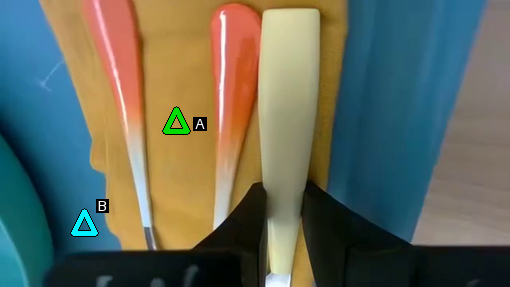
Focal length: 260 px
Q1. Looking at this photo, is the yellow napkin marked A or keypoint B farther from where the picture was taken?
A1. keypoint B

